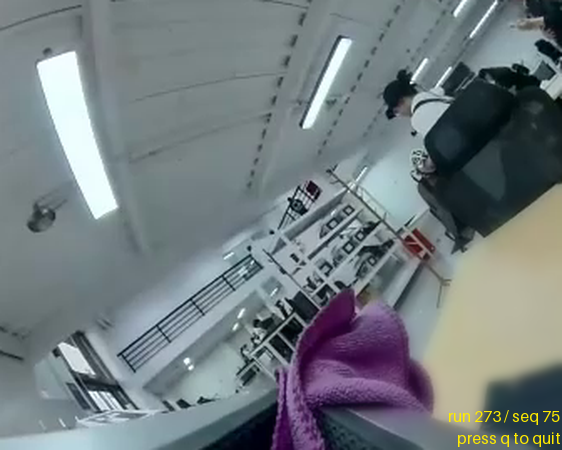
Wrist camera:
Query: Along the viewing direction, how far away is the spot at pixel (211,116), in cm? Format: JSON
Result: {"result_cm": 251}
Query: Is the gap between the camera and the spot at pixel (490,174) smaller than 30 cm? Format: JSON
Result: {"result": false}
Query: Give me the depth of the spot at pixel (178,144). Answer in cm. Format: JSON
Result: {"result_cm": 244}
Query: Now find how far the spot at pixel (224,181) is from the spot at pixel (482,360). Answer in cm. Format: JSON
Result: {"result_cm": 344}
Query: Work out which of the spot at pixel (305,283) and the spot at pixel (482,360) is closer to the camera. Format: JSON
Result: {"result": "spot at pixel (482,360)"}
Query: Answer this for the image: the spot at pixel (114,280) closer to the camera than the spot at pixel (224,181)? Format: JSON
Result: {"result": true}
